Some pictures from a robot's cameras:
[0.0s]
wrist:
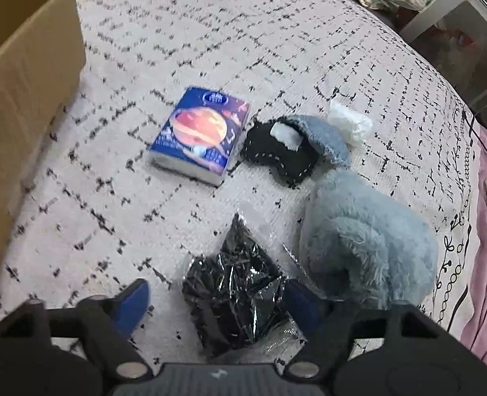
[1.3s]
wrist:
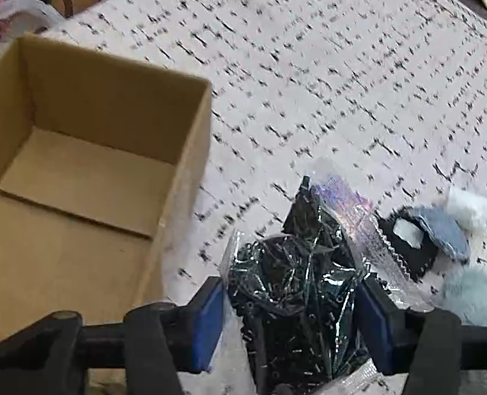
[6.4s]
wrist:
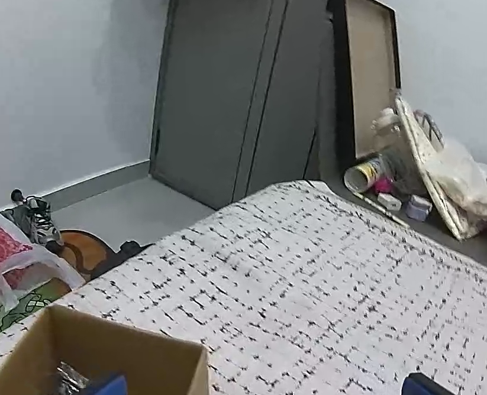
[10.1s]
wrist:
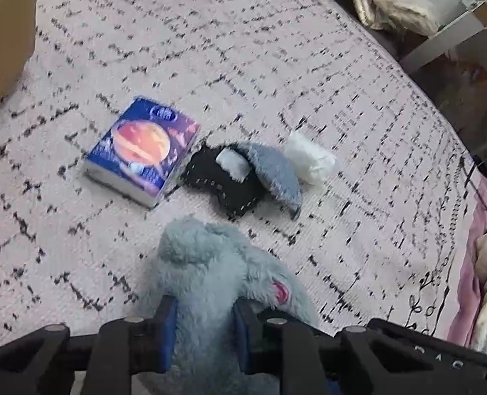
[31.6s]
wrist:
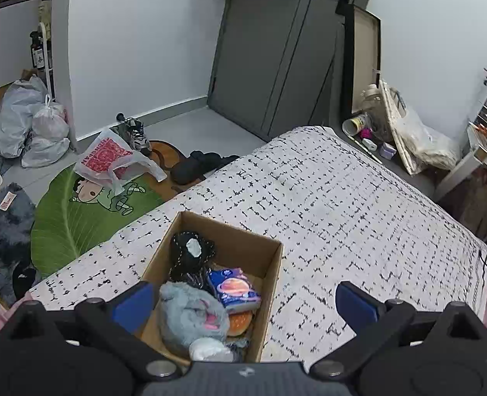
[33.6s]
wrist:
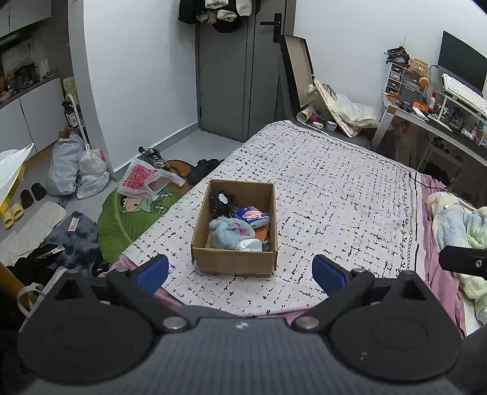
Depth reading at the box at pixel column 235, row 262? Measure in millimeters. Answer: 414 mm
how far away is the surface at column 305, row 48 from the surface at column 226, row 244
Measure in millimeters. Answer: 1309 mm
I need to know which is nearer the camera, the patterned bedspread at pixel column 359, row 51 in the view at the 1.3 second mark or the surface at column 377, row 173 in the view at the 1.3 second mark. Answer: the surface at column 377, row 173 in the view at the 1.3 second mark
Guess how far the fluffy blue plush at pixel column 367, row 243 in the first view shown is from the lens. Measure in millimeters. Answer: 134 mm
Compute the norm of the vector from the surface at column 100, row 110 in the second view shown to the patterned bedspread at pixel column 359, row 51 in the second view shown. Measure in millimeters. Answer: 317 mm
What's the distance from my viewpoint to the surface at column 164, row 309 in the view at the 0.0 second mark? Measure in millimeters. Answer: 158 mm
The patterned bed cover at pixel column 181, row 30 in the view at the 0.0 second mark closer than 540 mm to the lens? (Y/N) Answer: Y
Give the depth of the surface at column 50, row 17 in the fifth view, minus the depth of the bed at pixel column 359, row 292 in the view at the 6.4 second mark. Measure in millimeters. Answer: 362 mm
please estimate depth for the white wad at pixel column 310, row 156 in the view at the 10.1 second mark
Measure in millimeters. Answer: 280 mm
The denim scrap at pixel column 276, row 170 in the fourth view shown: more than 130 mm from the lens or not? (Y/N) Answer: Y
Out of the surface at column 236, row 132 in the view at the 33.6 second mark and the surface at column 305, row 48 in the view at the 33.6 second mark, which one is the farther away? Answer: the surface at column 236, row 132 in the view at the 33.6 second mark
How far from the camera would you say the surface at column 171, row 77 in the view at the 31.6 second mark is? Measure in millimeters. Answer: 1505 mm
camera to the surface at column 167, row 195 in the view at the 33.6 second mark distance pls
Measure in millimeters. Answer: 1287 mm
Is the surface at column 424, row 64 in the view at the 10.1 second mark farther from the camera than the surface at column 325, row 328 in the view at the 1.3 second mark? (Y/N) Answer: Y
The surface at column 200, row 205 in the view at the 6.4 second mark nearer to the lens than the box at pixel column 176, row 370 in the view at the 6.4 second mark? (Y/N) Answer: N
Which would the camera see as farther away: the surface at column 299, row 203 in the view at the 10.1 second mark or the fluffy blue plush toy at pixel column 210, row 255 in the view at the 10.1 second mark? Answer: the surface at column 299, row 203 in the view at the 10.1 second mark
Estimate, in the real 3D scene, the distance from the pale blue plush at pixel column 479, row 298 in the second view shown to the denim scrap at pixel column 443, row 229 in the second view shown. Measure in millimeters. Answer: 86 mm
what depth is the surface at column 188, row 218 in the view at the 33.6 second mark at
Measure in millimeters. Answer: 563 mm
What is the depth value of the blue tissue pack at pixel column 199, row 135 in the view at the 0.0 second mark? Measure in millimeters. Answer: 196 mm
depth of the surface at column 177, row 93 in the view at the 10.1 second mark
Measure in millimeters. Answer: 285 mm
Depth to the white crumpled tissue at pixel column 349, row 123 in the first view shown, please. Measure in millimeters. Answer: 237 mm
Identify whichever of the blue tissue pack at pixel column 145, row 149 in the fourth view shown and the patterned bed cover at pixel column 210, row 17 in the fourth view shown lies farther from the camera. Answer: the patterned bed cover
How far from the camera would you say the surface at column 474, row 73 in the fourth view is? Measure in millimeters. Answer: 806 mm
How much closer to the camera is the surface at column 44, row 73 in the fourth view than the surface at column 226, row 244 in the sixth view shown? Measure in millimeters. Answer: 199 mm
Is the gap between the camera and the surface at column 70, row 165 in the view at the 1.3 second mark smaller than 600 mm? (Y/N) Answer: Y
